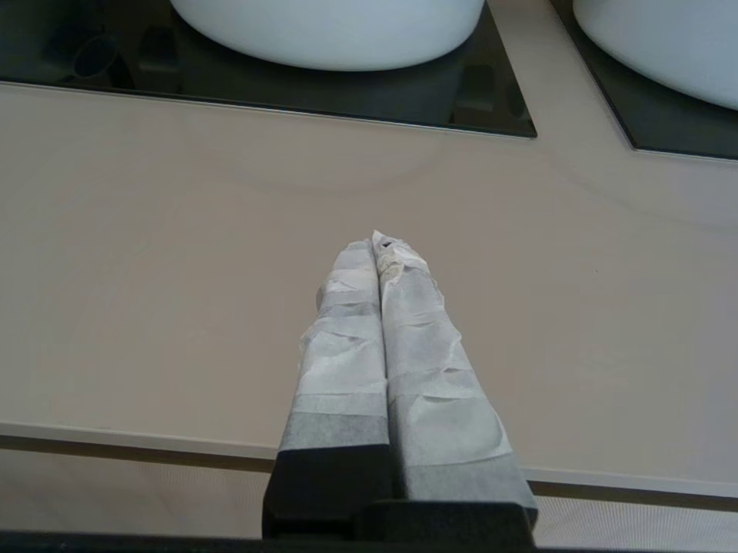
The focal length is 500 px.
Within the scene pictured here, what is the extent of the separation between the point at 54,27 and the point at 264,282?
0.355 m

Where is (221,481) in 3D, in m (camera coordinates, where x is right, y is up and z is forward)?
(-0.071, -0.098, 0.232)

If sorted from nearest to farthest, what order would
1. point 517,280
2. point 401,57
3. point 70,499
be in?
point 70,499
point 517,280
point 401,57

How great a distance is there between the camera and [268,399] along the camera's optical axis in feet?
0.797

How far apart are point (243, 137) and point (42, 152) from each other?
0.141 metres

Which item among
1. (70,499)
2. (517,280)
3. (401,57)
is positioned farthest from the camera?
(401,57)

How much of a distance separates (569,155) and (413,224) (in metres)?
0.157

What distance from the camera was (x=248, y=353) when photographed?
257 millimetres

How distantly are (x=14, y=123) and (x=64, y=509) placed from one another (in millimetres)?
279

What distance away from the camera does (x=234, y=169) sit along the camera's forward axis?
0.344 metres

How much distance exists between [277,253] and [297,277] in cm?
2.3

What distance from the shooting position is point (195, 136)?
36.1 centimetres

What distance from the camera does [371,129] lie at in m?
0.390

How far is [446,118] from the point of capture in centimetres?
40.8

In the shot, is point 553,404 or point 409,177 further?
point 409,177

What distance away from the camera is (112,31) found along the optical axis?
438 mm

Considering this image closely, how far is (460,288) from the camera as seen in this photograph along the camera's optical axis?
301 mm

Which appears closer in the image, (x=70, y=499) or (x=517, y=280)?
(x=70, y=499)

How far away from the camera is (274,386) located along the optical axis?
0.248 m

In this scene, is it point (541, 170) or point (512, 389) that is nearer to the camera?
point (512, 389)

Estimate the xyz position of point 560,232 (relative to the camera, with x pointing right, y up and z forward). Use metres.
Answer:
(0.129, 0.030, 0.343)

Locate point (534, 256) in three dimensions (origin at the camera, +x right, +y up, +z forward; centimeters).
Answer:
(10.6, 1.3, 32.6)

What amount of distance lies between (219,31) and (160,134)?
12.3 centimetres
